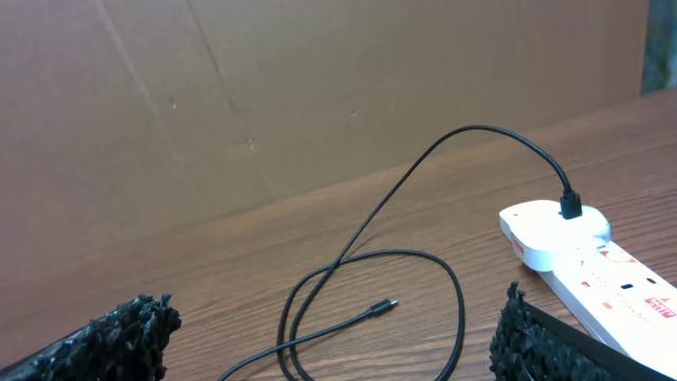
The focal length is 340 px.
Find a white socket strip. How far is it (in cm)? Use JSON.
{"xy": [592, 262], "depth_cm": 27.4}
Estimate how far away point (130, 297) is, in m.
0.510
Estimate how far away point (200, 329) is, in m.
0.396
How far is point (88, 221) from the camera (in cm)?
69.1
